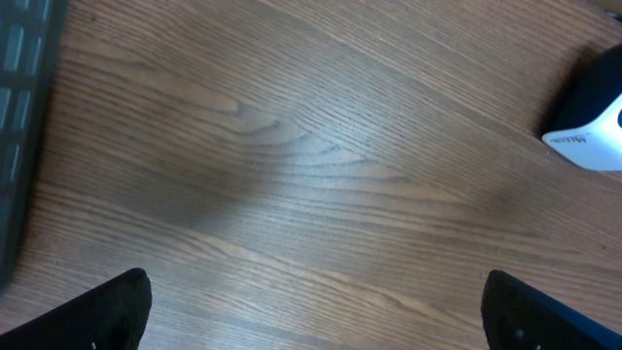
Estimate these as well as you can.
How far left/right must the TCP travel to sit in line with the scanner at (591, 122)? Use a full sentence.
Answer: The left/right displacement of the scanner at (591, 122) relative to the tool tip is 26.6 cm to the right.
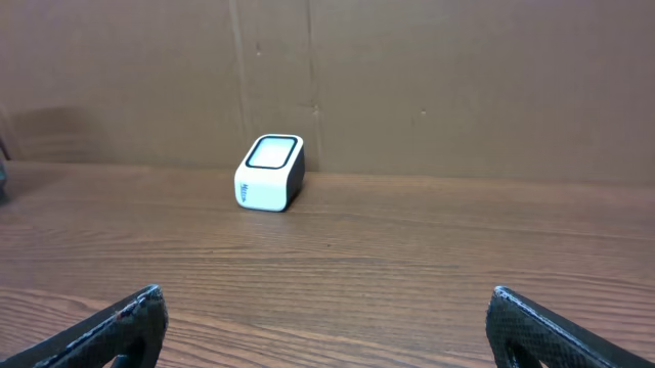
How far left/right must the TCP travel to sit in line with the scanner at (270, 171)? Use a full sentence.
Answer: The left/right displacement of the scanner at (270, 171) relative to the tool tip is 8.6 cm to the left.
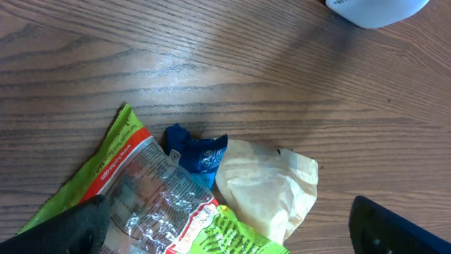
How far left/right must the TCP travel to sit in line with the cream bag at (264, 187)? Use a full sentence.
Answer: The left/right displacement of the cream bag at (264, 187) relative to the tool tip is 3.5 cm to the right.
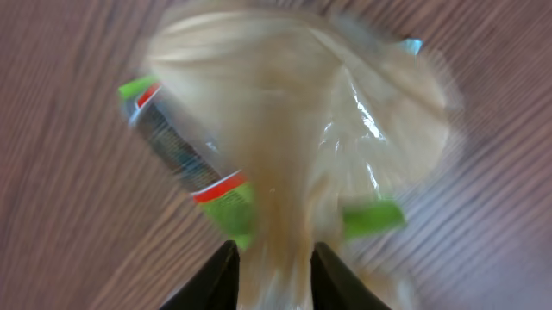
How far left/right must the TCP travel to sit in line with the green bag at (226, 207)? Use a full sentence.
Answer: The left/right displacement of the green bag at (226, 207) relative to the tool tip is 4.1 cm to the left.
